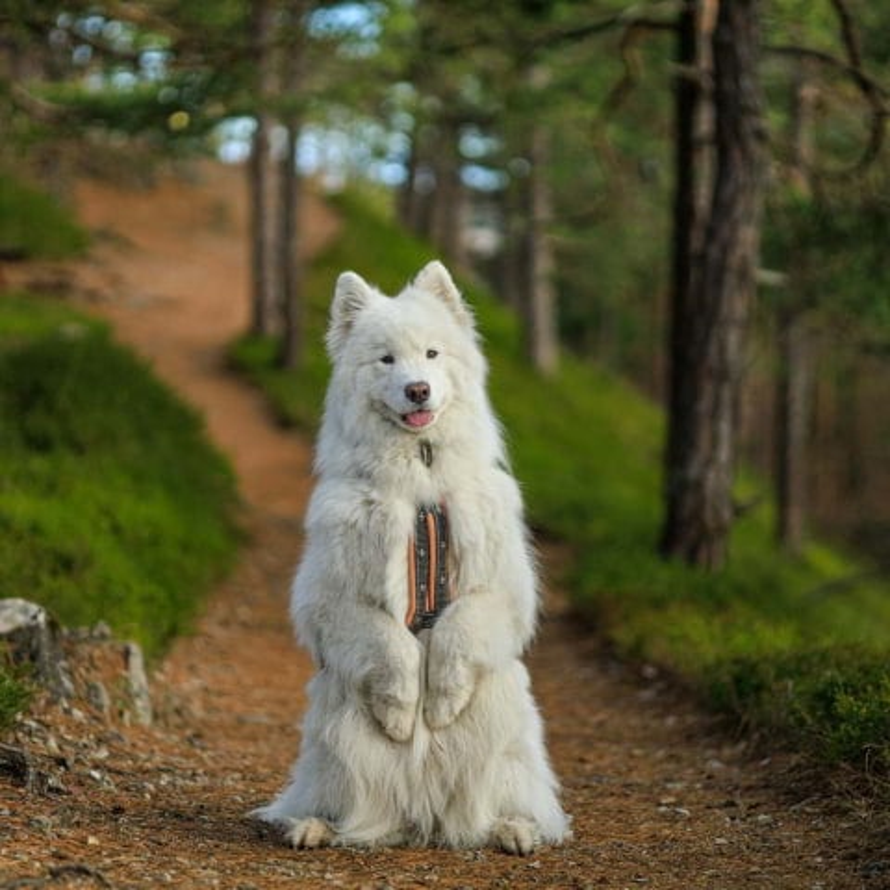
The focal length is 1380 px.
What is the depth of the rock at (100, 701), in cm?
800.8
